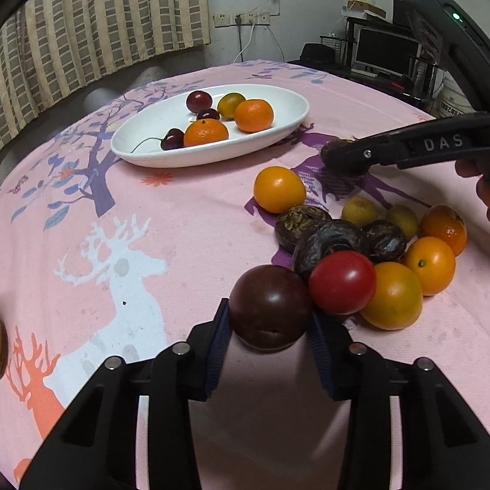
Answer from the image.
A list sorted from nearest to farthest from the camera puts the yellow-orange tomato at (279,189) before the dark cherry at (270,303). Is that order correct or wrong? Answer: wrong
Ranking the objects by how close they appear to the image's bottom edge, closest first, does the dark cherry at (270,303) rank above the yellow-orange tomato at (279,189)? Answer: yes
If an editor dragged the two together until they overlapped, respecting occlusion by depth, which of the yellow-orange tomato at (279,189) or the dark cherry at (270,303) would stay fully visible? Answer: the dark cherry
